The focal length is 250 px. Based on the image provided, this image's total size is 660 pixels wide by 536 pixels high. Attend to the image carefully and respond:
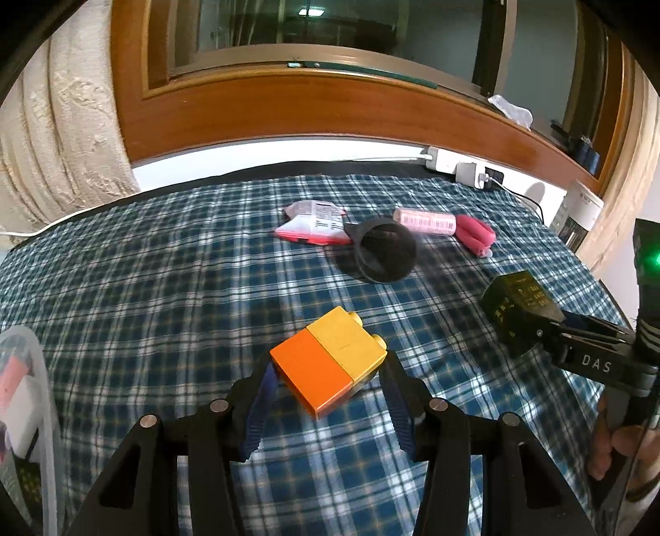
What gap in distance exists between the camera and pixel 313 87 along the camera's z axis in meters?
0.280

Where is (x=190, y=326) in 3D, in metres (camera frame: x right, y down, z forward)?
(-0.102, 0.026, 0.163)

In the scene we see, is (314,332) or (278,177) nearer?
(314,332)

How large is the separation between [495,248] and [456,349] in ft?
0.577

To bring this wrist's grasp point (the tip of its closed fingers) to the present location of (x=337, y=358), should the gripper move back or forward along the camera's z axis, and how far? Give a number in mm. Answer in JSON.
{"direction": "back", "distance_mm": 30}

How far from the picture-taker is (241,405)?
0.074m

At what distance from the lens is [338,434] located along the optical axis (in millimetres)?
126

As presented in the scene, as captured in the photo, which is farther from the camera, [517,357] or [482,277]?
[482,277]

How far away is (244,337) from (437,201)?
12.65 inches

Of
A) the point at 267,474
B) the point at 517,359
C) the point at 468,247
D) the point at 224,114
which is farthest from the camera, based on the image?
the point at 224,114

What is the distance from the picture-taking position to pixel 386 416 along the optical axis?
0.135m

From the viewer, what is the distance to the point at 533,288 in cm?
17.6

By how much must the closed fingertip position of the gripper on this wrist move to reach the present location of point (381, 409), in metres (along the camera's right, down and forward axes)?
(0.030, 0.036, 0.007)

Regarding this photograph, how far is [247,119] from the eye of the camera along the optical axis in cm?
29.4

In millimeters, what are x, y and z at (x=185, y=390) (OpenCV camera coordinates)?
(-91, 63, 131)

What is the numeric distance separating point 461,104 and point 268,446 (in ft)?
1.800

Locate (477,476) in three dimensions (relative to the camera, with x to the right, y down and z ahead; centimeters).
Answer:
(8.9, 11.4, 10.5)

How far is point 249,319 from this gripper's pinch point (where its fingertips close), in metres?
0.074

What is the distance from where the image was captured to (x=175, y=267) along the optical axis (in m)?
0.201

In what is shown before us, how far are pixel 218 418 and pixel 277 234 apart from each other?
20.0 cm

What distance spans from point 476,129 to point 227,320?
53.8cm

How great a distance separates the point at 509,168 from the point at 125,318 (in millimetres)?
757

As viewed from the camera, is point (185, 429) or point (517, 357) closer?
point (185, 429)

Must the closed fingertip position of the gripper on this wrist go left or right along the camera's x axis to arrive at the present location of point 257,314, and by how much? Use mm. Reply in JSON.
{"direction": "left", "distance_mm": 53}

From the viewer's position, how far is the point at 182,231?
238mm

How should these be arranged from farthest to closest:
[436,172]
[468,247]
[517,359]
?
1. [436,172]
2. [468,247]
3. [517,359]

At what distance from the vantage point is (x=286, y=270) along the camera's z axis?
21.1 cm
